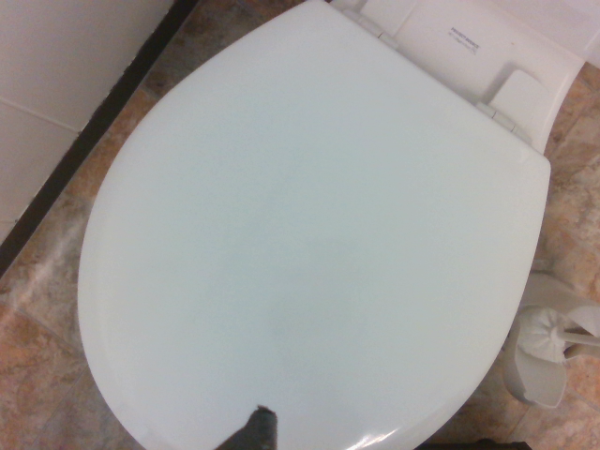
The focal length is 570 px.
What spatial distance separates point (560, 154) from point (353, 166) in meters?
0.69

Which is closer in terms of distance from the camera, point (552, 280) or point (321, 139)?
point (321, 139)

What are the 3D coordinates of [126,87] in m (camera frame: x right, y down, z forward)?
(-0.269, -0.203, 0.880)

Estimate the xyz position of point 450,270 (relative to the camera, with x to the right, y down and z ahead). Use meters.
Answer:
(0.121, 0.041, 0.464)

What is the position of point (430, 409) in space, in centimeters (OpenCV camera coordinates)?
(10.3, 15.1, 45.5)

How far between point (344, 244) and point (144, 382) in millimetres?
193

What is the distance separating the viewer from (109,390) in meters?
0.45

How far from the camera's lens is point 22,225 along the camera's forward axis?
88.3 cm

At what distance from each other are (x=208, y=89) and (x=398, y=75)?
160 mm

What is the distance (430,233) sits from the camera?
0.47m

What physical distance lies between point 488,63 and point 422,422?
325mm

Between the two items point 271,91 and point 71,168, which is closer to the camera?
point 271,91

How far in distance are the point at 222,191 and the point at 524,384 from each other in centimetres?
72.2

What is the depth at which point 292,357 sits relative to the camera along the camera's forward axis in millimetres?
455

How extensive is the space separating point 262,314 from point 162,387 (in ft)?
0.32

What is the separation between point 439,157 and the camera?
18.58 inches

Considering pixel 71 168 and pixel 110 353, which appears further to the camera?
pixel 71 168

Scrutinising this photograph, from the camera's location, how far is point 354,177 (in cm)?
46.7

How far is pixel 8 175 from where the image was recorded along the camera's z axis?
76.5 centimetres

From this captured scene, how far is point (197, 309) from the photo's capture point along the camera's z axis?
457 millimetres

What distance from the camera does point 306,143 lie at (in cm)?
46.9
